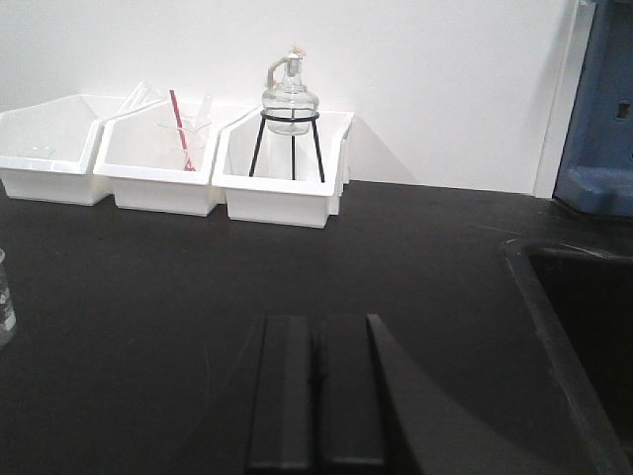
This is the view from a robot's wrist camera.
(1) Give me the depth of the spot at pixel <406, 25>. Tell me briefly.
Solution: Looks like 72.1cm.
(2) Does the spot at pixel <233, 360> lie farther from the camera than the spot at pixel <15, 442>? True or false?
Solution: true
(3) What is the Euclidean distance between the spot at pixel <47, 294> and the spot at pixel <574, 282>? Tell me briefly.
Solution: About 54.9cm.
